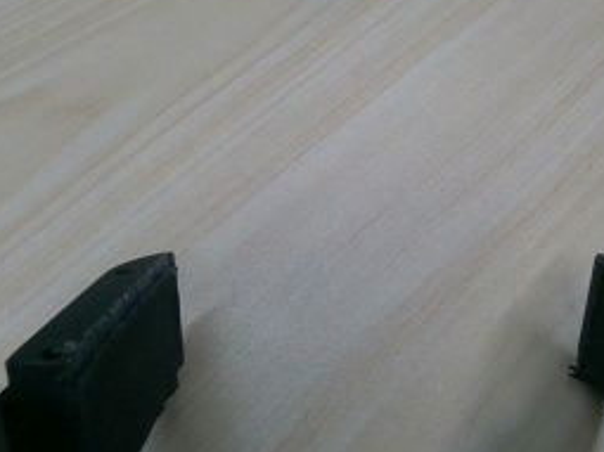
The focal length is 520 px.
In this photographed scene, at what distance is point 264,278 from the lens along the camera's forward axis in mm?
121

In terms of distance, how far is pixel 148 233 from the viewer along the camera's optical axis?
129mm

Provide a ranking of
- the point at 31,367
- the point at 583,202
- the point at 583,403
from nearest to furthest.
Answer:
the point at 31,367
the point at 583,403
the point at 583,202

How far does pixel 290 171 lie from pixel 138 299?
0.07 metres

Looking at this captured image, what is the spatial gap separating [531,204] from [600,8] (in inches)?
3.16

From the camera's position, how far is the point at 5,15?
0.561ft

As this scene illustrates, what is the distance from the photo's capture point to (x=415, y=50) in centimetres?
15.4

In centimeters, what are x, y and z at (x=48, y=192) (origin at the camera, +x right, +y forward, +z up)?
(-6.5, 13.7, 0.8)

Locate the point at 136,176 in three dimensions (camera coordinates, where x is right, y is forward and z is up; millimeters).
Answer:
(-43, 137, 13)

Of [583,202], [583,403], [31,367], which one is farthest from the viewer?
[583,202]

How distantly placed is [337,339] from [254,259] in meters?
0.03

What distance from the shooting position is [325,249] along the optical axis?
0.405 feet

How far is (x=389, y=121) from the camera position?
5.55 inches

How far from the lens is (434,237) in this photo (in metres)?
0.12

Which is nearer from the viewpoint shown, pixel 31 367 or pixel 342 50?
pixel 31 367

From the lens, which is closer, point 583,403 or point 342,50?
point 583,403

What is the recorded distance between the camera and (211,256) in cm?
12.5

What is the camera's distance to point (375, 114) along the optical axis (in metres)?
0.14

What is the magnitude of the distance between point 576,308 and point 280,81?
9.9 centimetres

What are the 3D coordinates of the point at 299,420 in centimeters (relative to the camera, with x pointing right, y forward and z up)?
(0.0, 10.5, -4.0)

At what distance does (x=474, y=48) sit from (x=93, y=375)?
13.7 centimetres

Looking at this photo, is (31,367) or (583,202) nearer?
(31,367)

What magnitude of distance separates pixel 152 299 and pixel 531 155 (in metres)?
0.10
